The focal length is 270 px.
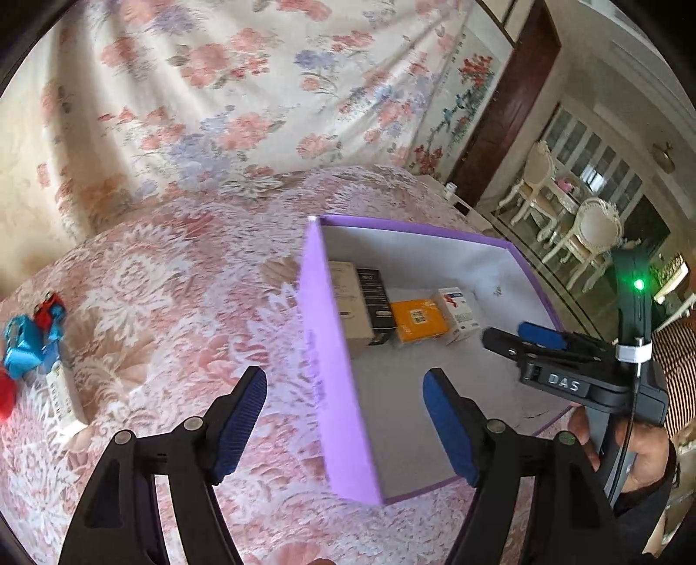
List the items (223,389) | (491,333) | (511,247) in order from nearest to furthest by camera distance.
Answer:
1. (491,333)
2. (223,389)
3. (511,247)

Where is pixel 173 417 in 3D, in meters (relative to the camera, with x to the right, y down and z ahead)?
(-0.166, 0.114, 0.207)

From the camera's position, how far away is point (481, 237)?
31.4cm

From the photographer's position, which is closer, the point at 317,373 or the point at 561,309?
the point at 317,373

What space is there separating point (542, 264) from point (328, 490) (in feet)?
10.578

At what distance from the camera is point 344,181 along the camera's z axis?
1.750 ft

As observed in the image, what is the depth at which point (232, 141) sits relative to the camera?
53.7cm

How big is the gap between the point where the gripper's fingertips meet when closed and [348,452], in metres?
0.072

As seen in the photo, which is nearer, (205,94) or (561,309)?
(205,94)

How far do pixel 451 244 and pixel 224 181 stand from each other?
595mm

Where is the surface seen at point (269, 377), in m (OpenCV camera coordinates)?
(-0.075, 0.078, 0.259)

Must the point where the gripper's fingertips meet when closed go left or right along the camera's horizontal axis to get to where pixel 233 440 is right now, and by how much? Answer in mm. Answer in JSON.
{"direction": "left", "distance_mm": 36}

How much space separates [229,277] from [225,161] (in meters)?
0.438

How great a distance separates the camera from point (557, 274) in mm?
2385

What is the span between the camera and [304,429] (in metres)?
0.236

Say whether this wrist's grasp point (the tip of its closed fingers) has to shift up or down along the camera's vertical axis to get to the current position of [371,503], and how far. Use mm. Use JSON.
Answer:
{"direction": "down", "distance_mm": 83}

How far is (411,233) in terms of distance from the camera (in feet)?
0.940

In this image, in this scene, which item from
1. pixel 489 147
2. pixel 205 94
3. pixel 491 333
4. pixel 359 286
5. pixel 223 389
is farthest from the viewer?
pixel 489 147

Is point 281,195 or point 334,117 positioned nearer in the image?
point 281,195

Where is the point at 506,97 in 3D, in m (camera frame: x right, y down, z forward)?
(1.324, -1.656, 1.392)

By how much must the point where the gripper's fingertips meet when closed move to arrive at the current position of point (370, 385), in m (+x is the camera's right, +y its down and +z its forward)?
(0.029, 0.055, 0.145)

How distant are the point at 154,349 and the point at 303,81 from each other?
66.8 centimetres

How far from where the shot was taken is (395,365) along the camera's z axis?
0.297 meters

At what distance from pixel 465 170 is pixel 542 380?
6.461ft

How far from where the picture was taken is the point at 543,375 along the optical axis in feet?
0.447

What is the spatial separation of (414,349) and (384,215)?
278 mm

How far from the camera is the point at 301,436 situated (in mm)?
231
